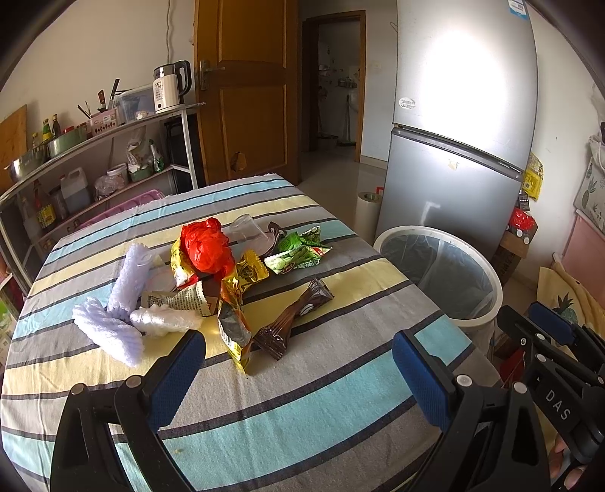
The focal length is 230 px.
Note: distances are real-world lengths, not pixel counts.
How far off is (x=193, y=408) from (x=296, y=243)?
0.17m

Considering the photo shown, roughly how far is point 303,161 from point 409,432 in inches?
105.05

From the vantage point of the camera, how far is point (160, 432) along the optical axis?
11.4 cm

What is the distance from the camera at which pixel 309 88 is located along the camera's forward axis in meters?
2.36

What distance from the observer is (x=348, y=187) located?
1816mm

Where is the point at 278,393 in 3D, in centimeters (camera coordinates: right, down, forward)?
(-1.6, 9.3, 15.1)

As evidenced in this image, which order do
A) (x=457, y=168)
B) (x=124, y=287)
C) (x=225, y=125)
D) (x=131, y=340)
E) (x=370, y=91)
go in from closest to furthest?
1. (x=131, y=340)
2. (x=124, y=287)
3. (x=457, y=168)
4. (x=225, y=125)
5. (x=370, y=91)

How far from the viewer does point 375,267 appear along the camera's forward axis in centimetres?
25.8

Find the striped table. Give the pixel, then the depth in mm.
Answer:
(302, 397), 148 mm

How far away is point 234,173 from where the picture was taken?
1318mm

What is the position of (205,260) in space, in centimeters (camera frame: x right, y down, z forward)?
(-8.0, -0.4, 18.7)

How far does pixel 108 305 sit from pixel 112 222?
315 mm

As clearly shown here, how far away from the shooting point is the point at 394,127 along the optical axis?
662 mm

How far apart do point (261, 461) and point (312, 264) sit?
0.20 m

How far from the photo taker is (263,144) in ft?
4.49

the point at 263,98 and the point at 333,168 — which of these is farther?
the point at 333,168

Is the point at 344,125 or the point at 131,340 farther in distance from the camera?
the point at 344,125

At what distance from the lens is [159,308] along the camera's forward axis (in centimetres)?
18.0
